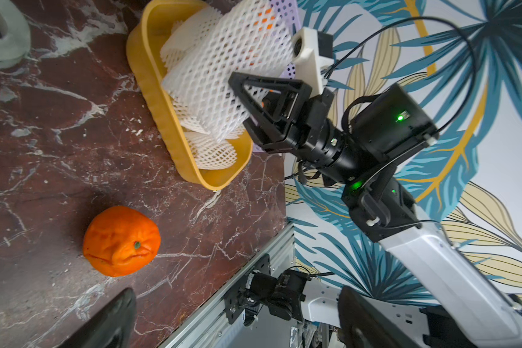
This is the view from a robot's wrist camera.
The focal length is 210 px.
Operator: With respect to the bare orange at (x=122, y=241), does a rightward slide of the gripper in the camera image move it away from it or toward it?
[A] away from it [B] toward it
Robot: A
Operator: If this photo were flipped top to bottom, which half would the part of the yellow tray at (x=147, y=76) appear in, left or right?
[A] right [B] left
Robot: B
Operator: A puck slides from the bare orange at (x=122, y=241) horizontally toward the right border of the image. Will it go over the image's central vertical line?
[A] yes [B] no
Robot: A
